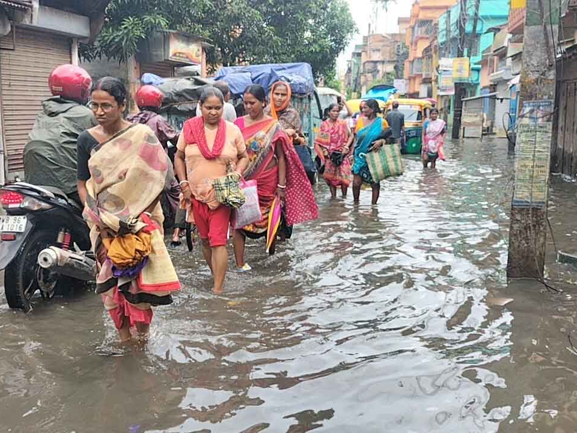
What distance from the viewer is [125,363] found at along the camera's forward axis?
3.73 meters

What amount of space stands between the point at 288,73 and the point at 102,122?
8750 millimetres

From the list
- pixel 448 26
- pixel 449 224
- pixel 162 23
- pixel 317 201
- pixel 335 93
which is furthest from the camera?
pixel 448 26

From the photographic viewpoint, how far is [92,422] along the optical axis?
302 centimetres

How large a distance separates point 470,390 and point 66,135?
10.2 ft

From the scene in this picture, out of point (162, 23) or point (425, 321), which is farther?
point (162, 23)

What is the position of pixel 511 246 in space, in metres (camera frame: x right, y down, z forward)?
(1.72, 0.24, 5.40)

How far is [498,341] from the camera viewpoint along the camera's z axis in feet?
13.3

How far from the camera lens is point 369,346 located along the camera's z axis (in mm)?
4033

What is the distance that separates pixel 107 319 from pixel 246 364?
1.26 m

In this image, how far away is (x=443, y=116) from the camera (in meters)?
50.2

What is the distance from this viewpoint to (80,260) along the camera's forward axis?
14.8ft

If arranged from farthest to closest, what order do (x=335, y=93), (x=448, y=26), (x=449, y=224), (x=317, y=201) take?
(x=448, y=26)
(x=335, y=93)
(x=317, y=201)
(x=449, y=224)

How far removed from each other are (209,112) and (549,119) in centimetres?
246

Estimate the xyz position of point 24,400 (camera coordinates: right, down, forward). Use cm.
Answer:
(-126, 87, 324)

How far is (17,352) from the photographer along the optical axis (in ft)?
12.8

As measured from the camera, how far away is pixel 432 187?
1270 centimetres

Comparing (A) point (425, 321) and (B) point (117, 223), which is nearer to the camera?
(B) point (117, 223)

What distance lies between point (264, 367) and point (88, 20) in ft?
40.2

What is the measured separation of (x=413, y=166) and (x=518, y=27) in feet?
13.9

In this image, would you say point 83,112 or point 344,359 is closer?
point 344,359

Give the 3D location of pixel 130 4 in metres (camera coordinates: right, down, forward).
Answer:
(-3.64, -4.87, 15.72)

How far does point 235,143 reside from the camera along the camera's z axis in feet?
17.1
